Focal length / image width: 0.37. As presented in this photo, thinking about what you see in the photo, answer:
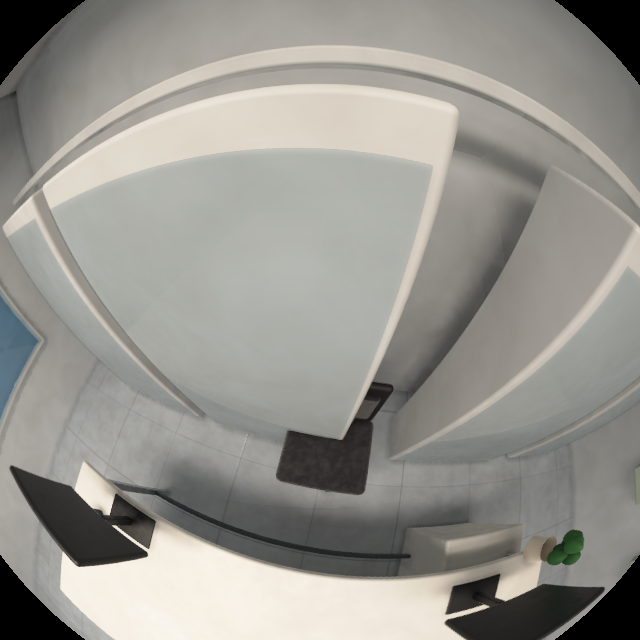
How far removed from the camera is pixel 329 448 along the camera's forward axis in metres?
1.145

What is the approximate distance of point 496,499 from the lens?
117.3 cm

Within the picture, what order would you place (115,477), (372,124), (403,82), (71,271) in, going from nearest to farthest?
(372,124) < (403,82) < (71,271) < (115,477)

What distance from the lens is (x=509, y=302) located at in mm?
569

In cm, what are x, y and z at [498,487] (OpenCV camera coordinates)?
(148.2, 139.1, 123.9)

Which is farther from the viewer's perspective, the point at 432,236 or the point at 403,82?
the point at 432,236

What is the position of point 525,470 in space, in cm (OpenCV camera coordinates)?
(185.6, 136.0, 127.5)

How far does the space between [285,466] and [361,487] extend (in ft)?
1.342

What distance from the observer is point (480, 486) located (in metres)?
1.280

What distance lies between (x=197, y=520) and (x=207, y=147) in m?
2.035

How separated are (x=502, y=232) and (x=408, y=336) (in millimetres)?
794

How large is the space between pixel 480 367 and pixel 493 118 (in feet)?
2.849

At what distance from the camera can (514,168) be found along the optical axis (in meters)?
0.534

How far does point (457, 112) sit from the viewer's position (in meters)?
0.155

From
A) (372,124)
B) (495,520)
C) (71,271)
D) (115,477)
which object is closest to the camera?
(372,124)

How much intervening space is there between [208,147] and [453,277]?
3.489 ft

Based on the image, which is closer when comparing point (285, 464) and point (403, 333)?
point (285, 464)

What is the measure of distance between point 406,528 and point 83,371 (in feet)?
11.174

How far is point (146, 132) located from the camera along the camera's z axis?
204mm

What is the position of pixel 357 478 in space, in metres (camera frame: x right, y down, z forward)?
(0.193, 0.816, 1.035)

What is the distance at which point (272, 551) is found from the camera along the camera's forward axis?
1049 millimetres

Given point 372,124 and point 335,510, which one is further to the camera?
point 335,510

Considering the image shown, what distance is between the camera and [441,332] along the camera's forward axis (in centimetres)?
126.3
